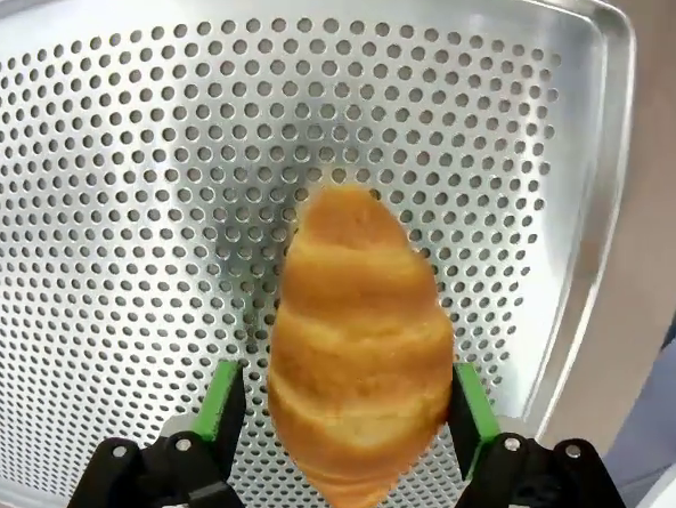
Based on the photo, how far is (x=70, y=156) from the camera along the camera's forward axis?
125 millimetres

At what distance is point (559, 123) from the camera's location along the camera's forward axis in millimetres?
133

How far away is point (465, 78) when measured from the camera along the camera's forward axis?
12.5 centimetres

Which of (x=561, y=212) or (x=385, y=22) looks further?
(x=561, y=212)

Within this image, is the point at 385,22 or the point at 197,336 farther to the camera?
the point at 197,336

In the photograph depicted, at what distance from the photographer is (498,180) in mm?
142

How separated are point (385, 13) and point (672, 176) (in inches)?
5.80

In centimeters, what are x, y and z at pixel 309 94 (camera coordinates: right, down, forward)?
(-0.9, -5.1, 12.6)

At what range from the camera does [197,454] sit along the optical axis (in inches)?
3.50

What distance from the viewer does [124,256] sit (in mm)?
142

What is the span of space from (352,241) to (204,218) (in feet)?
0.184

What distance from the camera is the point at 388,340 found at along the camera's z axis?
116 millimetres

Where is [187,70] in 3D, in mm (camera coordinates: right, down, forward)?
(-49, -59, 119)

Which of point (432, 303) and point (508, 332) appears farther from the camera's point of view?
point (508, 332)

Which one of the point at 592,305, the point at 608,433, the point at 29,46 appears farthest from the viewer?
the point at 608,433

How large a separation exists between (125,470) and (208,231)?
86 mm

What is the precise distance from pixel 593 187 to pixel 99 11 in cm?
19.4

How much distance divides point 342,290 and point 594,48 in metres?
0.130

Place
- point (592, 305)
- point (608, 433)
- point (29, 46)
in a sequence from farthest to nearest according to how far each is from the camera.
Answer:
point (608, 433), point (592, 305), point (29, 46)

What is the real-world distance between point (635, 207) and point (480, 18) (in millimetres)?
106

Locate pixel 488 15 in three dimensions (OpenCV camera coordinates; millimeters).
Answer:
(50, -81, 117)

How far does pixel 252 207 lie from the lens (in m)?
0.138

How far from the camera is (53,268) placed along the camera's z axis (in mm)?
143
